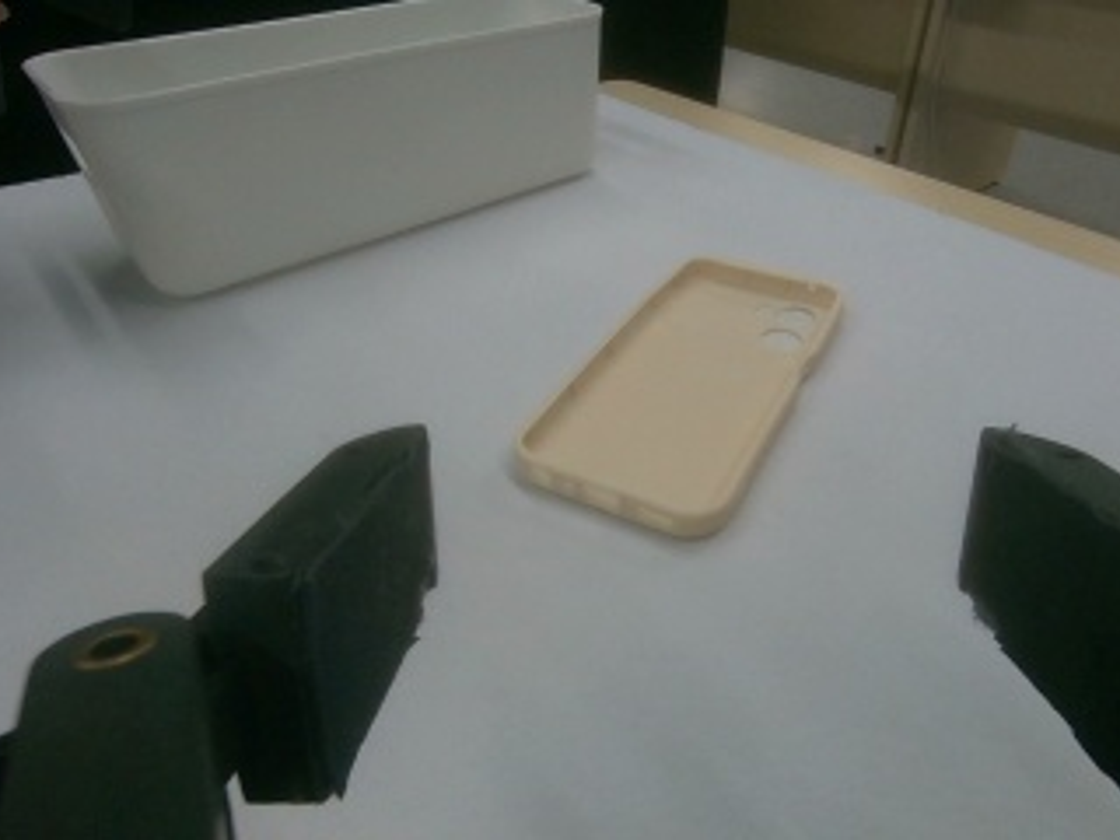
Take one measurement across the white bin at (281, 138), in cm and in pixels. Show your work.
Actual span ≈ 25.7 cm
Edge pixels: (87, 178), (593, 105)
Span in pixels = sqrt((593 - 87)^2 + (178 - 105)^2) = 511 px
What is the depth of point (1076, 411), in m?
0.299
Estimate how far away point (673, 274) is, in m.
0.369
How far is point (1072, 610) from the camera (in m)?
0.082
